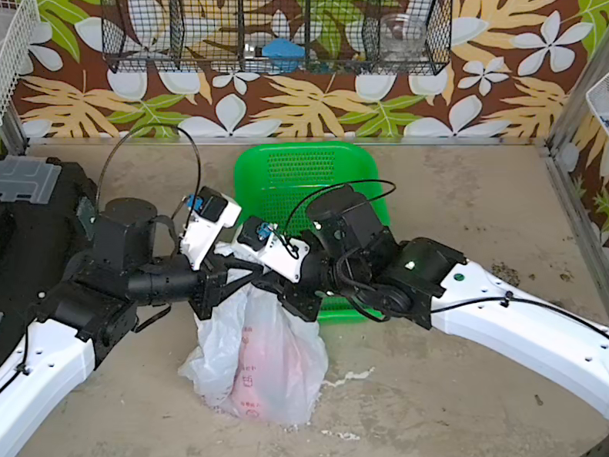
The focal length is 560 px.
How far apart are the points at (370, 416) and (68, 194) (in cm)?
59.5
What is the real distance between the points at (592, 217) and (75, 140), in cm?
111.6
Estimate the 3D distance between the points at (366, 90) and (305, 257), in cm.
59.1
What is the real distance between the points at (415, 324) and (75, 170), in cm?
63.9
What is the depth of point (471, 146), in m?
1.25
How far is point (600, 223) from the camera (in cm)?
112.3
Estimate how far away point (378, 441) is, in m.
0.84
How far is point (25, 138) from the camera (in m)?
1.26
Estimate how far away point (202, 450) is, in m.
0.83
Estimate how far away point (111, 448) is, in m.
0.83
